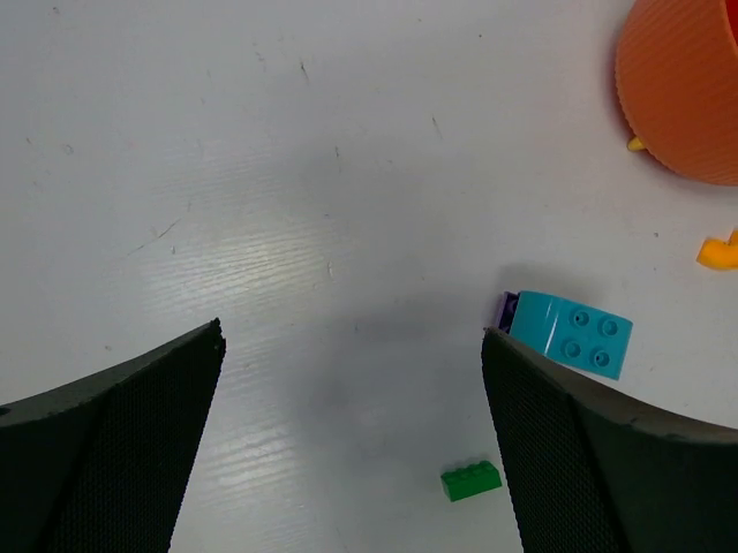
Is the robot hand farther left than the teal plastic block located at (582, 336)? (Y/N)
Y

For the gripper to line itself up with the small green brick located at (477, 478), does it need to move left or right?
right

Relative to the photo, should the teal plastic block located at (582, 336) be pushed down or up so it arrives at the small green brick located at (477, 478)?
down

